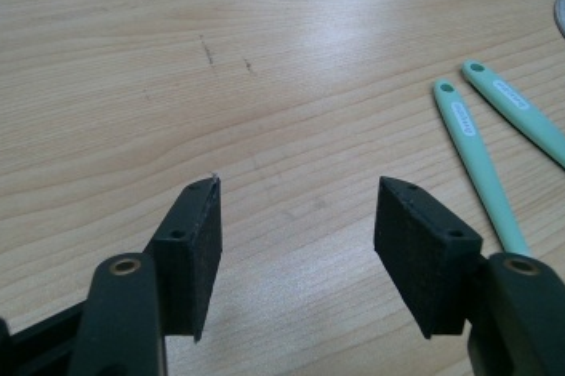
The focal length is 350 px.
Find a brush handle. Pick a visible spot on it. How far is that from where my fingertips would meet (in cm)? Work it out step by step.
Where the fingertips would meet: pixel (292, 207), depth ≈ 11.4 cm
Brush handle: pixel (498, 92), depth ≈ 19.8 cm
Forward = object depth - fingertip depth = 19.8 - 11.4 = 8.4 cm
Right of the fingertips ≈ 12.6 cm
Down from the fingertips ≈ -6.0 cm
Distance = √(forward² + right² + down²) = √(8.4² + 12.6² + (-6.0)²) = 16.3 cm
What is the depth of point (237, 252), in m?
0.15
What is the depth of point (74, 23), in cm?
23.3
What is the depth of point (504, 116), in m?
0.20
